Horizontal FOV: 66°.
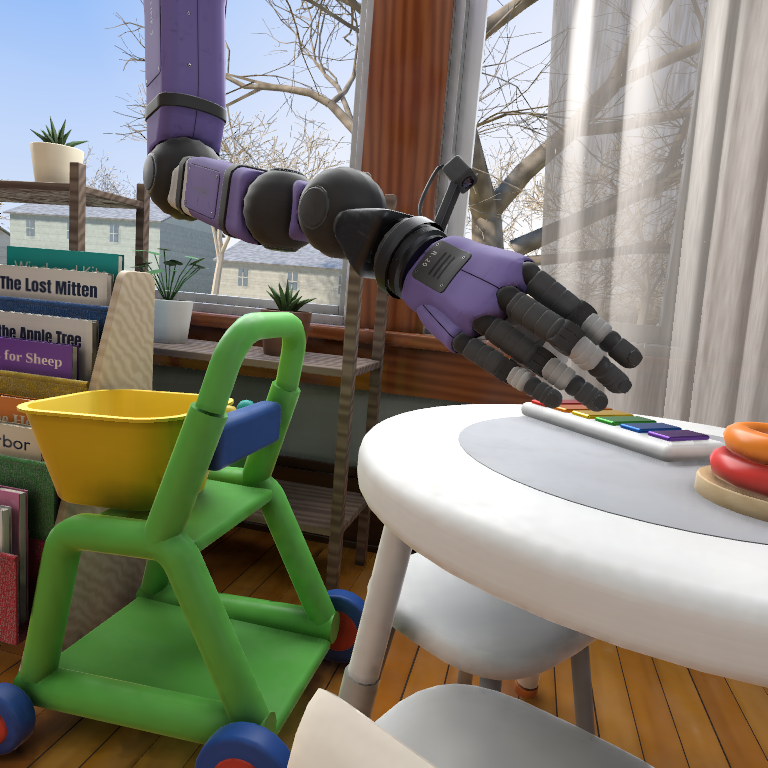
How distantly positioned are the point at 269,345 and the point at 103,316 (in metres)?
0.305

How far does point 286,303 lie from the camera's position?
116.5 centimetres

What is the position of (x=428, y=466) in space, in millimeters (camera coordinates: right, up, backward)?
(36, -67, -475)

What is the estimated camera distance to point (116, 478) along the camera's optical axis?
0.741m

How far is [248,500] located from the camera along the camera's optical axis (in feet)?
2.754

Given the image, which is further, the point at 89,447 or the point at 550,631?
the point at 89,447

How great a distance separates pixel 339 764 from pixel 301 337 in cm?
57.5

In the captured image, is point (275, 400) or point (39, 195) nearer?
point (275, 400)

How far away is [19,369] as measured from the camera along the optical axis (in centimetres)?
94.9

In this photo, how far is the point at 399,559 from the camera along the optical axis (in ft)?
1.953

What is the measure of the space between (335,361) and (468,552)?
2.695 ft

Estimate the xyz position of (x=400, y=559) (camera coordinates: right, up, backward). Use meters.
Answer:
(0.017, -0.178, -0.596)

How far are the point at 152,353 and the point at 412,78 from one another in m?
0.775

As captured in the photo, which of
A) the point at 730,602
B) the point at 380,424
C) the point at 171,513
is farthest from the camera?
the point at 171,513

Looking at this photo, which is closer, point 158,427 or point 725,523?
point 725,523

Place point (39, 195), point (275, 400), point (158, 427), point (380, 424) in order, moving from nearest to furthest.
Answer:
point (380, 424) < point (158, 427) < point (275, 400) < point (39, 195)

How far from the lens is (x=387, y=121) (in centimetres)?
125.4

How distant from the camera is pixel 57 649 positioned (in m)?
0.744

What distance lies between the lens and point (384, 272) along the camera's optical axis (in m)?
0.442

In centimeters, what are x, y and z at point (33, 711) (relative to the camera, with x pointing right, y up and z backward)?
(-43.2, -40.4, -72.5)

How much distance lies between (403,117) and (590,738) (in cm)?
115.5

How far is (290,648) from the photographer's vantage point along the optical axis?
2.845 ft

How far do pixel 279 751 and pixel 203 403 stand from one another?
383 millimetres
